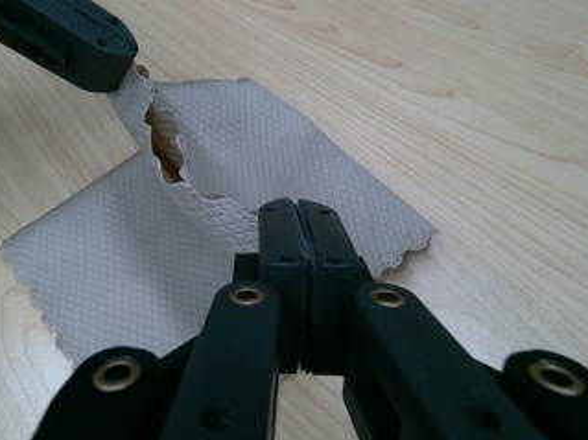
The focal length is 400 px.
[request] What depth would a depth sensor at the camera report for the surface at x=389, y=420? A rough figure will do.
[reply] 6 cm
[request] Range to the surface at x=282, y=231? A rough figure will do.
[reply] 9 cm
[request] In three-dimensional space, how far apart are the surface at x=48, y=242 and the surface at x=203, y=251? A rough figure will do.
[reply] 7 cm
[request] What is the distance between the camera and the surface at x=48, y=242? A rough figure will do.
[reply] 17 cm
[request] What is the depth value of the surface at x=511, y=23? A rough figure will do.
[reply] 25 cm
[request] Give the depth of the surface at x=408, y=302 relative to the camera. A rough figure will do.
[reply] 7 cm
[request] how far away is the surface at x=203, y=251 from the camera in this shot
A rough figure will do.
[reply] 17 cm
